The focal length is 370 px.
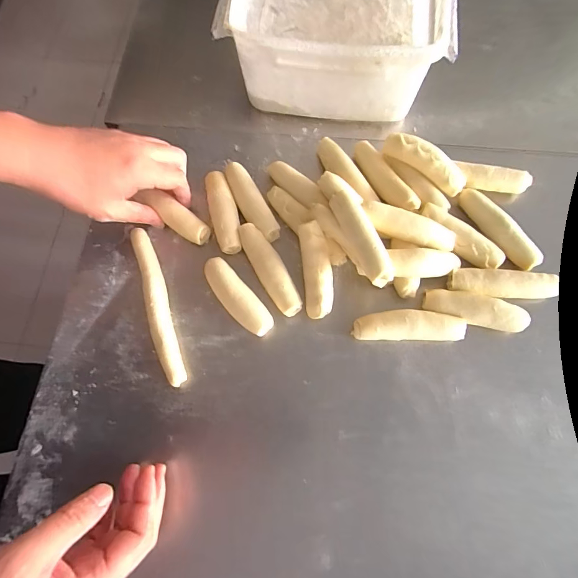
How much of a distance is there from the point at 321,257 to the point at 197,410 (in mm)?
199

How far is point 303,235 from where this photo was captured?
37.6 centimetres

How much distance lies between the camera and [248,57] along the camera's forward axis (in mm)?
402

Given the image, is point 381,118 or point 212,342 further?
point 381,118

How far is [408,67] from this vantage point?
381 mm

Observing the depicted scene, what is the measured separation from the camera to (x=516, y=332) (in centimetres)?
37.5

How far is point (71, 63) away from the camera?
60.67 inches

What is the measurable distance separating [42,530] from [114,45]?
6.443ft

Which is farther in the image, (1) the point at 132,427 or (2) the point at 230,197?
(2) the point at 230,197

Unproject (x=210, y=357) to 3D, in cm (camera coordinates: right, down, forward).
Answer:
(-8.2, 7.2, 38.3)

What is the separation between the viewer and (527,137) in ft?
1.54

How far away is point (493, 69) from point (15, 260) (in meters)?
1.58

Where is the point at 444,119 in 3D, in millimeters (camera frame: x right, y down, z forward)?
(202, -221, 477)

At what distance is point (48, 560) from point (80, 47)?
1.99 metres

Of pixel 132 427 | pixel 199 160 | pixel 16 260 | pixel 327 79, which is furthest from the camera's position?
pixel 16 260

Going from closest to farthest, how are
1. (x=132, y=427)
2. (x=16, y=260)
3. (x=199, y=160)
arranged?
(x=132, y=427) < (x=199, y=160) < (x=16, y=260)

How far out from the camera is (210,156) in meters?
0.47

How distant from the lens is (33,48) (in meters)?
1.56

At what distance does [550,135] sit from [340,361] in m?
0.40

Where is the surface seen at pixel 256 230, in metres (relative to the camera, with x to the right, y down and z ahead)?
(-0.035, -0.064, 0.400)

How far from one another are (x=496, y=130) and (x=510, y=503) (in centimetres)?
42.7

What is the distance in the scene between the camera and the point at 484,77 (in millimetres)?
493

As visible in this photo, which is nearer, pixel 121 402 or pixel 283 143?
pixel 121 402
